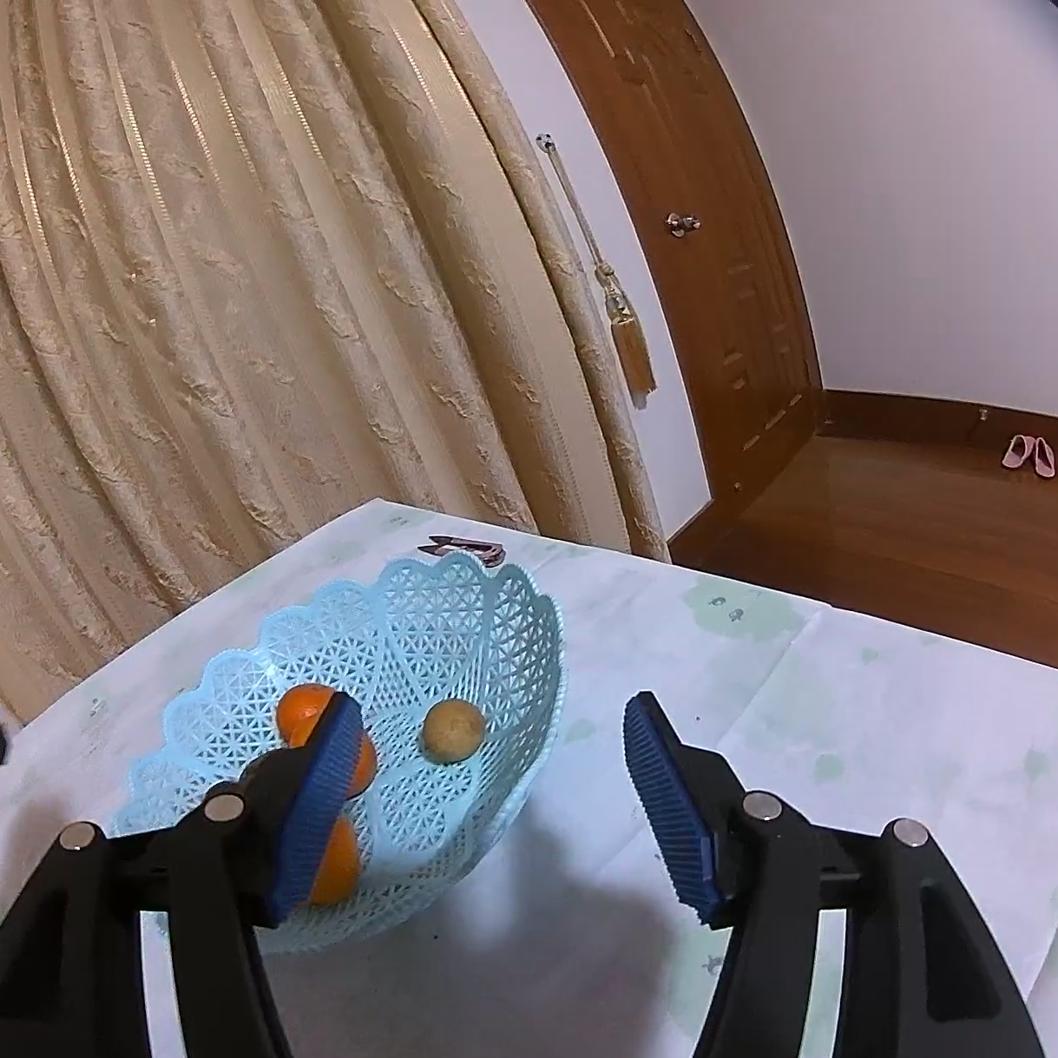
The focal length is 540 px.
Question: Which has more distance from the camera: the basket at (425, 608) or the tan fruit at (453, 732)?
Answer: The basket.

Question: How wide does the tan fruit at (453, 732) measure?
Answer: 2.6 cm.

